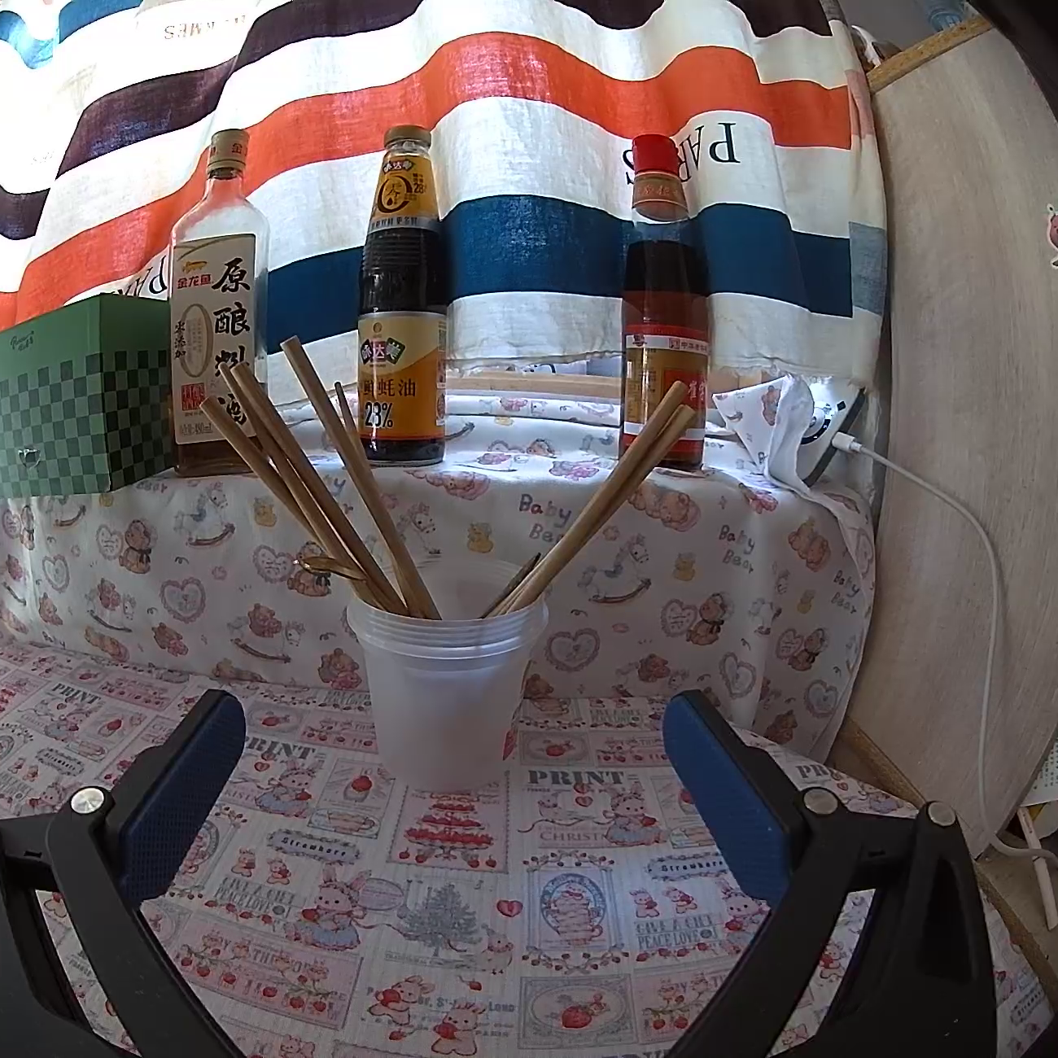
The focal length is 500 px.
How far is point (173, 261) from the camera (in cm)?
25.0
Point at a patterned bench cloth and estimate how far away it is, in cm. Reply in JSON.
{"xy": [561, 909], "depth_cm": 16.4}
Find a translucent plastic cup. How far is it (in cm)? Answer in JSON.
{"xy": [444, 681], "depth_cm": 21.0}
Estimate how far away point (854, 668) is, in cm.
27.2
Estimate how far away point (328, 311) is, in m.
0.331
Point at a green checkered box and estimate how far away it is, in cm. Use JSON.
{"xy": [73, 387], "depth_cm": 24.4}
